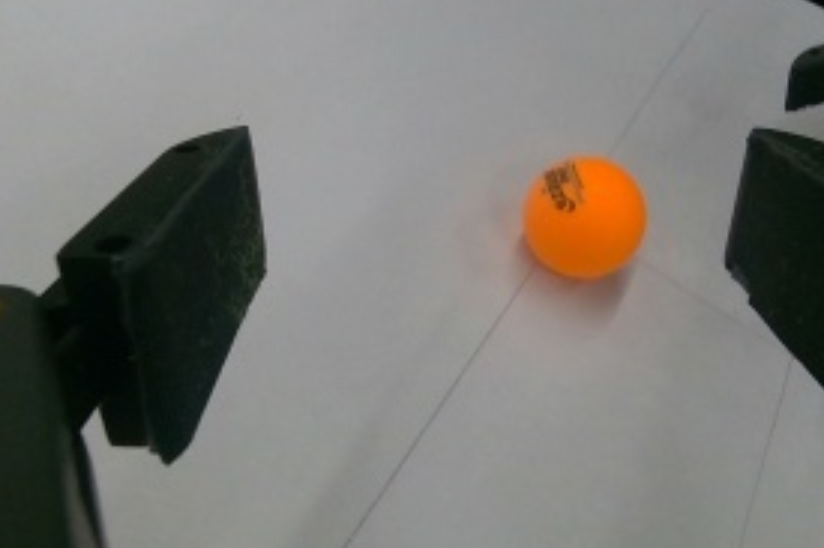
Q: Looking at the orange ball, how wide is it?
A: roughly 1.5 in
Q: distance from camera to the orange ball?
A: Its depth is about 7.8 in.
